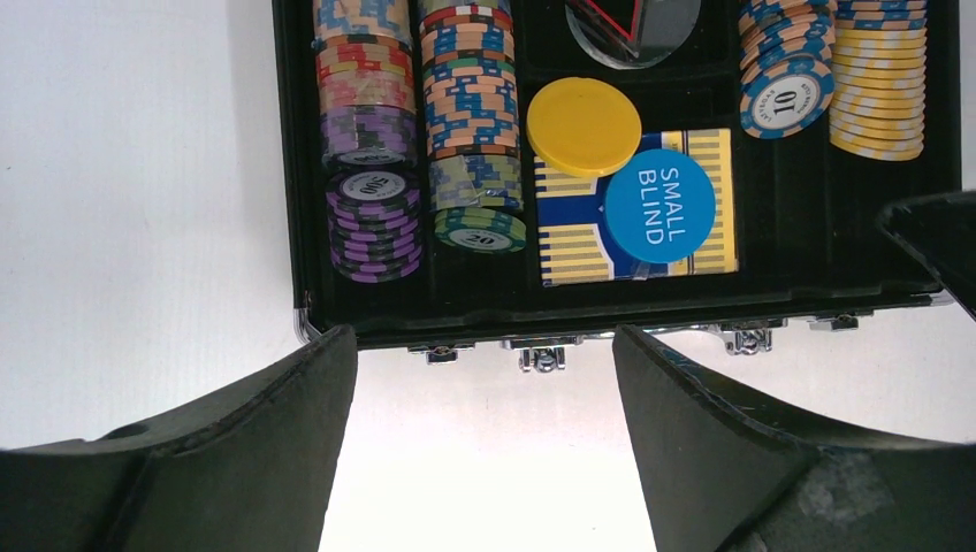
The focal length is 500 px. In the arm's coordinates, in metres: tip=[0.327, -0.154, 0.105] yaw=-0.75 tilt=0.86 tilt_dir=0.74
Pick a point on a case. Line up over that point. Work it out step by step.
Case: at (824, 270)
Where the gripper would land: (473, 316)
Gap right in the picture ≈ 0.167 m
Gap up in the picture ≈ 0.019 m
Picture right, in the arm's axes = (cos(yaw), sin(yaw)) = (cos(-0.75), sin(-0.75)) = (0.732, -0.682)
Picture up, in the arm's axes = (-sin(yaw), cos(yaw)) = (0.682, 0.732)
Move = gap right × picture right + gap up × picture up = 0.167 × (0.732, -0.682) + 0.019 × (0.682, 0.732) = (0.135, -0.100) m
Target = tip + move = (0.327, -0.154) + (0.135, -0.100) = (0.462, -0.254) m
Length of the move = √(0.135² + (-0.100)²) = 0.168 m
Already lined up (within 0.02 m)? 0.168 ≥ 0.02, so no
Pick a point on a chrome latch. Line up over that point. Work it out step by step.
Chrome latch: at (540, 350)
Where the gripper would land: (473, 316)
Gap right in the picture ≈ 0.029 m
Gap up in the picture ≈ -0.015 m
Picture right, in the arm's axes = (cos(yaw), sin(yaw)) = (cos(-0.75), sin(-0.75)) = (0.732, -0.682)
Picture up, in the arm's axes = (-sin(yaw), cos(yaw)) = (0.682, 0.732)
Move = gap right × picture right + gap up × picture up = 0.029 × (0.732, -0.682) + (-0.015) × (0.682, 0.732) = (0.011, -0.031) m
Target = tip + move = (0.327, -0.154) + (0.011, -0.031) = (0.338, -0.185) m
Length of the move = √(0.011² + (-0.031)²) = 0.033 m
Already lined up (within 0.02 m)? 0.033 ≥ 0.02, so no
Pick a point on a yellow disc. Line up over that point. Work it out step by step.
Yellow disc: at (584, 120)
Where the gripper would land: (473, 316)
Gap right in the picture ≈ 0.048 m
Gap up in the picture ≈ 0.085 m
Picture right, in the arm's axes = (cos(yaw), sin(yaw)) = (cos(-0.75), sin(-0.75)) = (0.732, -0.682)
Picture up, in the arm's axes = (-sin(yaw), cos(yaw)) = (0.682, 0.732)
Move = gap right × picture right + gap up × picture up = 0.048 × (0.732, -0.682) + 0.085 × (0.682, 0.732) = (0.093, 0.029) m
Target = tip + move = (0.327, -0.154) + (0.093, 0.029) = (0.420, -0.125) m
Length of the move = √(0.093² + 0.029²) = 0.097 m
Already lined up (within 0.02 m)? 0.097 ≥ 0.02, so no
